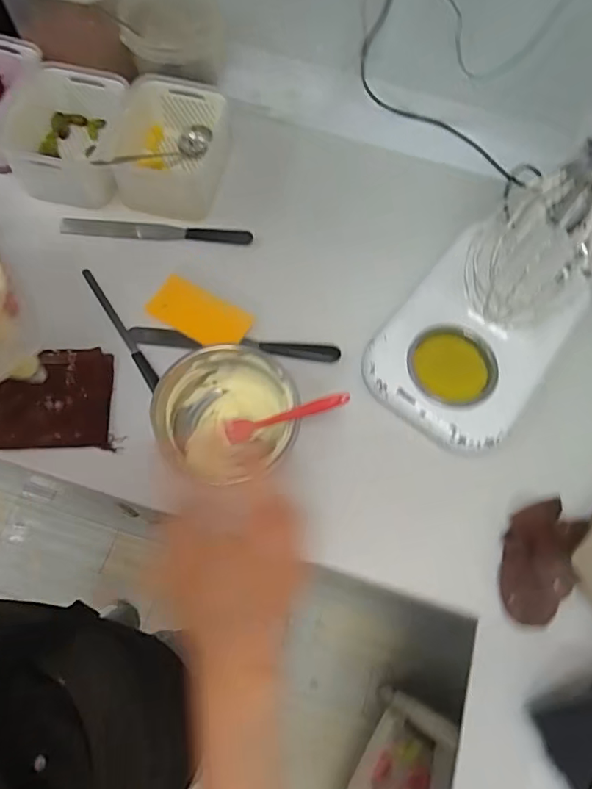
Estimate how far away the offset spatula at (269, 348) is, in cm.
77.5
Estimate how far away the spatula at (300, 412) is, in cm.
68.3
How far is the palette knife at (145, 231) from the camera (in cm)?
86.1
